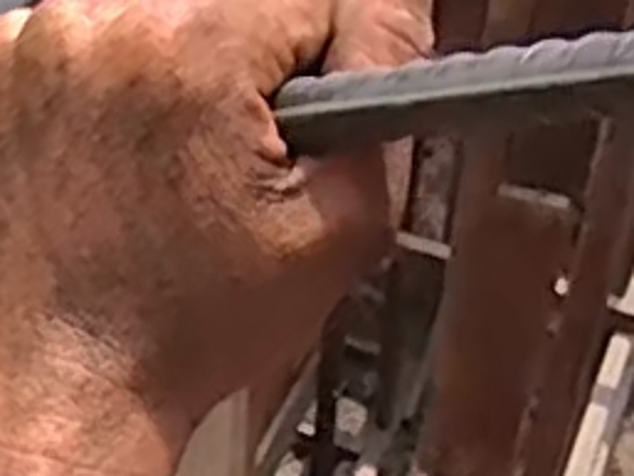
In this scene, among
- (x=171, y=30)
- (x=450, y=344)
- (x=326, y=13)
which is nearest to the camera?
(x=171, y=30)

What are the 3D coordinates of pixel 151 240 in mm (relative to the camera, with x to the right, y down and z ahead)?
(-31, 0, 260)

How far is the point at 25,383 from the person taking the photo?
269 millimetres

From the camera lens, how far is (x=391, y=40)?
0.890 feet

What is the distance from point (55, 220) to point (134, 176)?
0.020 metres

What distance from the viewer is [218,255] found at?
0.856ft

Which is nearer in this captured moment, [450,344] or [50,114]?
[50,114]

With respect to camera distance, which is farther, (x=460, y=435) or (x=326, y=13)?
(x=460, y=435)

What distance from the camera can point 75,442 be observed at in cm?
26.6

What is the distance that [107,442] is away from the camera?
270 millimetres

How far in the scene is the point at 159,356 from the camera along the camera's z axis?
0.889 feet

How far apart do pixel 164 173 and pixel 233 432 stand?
8.845ft

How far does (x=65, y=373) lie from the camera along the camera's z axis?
0.880 ft

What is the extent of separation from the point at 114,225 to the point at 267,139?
1.31 inches

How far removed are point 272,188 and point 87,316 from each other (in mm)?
44

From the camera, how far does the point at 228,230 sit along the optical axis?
25.9cm

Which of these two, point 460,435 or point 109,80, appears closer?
point 109,80

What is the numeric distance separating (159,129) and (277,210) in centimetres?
2.8

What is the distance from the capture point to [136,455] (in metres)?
0.273

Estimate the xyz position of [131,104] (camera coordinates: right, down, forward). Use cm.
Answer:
(-3.4, -2.4, 25.1)

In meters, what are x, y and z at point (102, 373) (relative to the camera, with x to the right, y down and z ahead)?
(-0.042, 0.027, 0.270)

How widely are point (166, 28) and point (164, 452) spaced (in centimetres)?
8.7

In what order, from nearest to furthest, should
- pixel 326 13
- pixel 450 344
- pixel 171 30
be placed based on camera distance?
pixel 171 30 → pixel 326 13 → pixel 450 344
